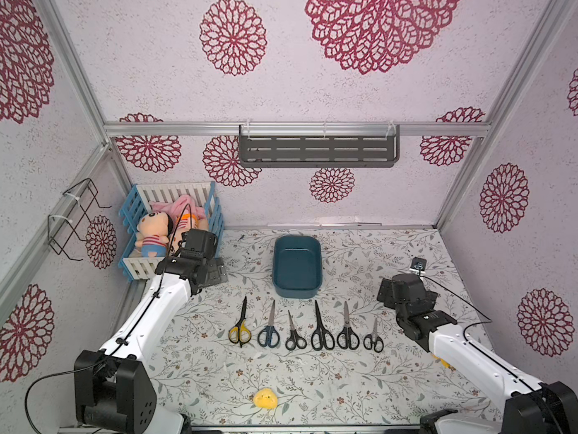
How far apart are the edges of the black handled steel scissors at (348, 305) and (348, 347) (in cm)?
13.8
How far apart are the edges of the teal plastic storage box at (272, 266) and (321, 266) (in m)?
0.176
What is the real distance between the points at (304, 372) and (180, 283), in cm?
49.3
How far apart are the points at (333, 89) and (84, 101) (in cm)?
70.4
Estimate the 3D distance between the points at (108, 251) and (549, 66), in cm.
135.3
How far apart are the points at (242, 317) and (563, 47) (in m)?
1.082
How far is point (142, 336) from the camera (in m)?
0.467
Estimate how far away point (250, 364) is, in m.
0.890
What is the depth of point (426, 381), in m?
0.860
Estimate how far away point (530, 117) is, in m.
0.821
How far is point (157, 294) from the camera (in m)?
0.531
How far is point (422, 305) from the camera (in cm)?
66.7
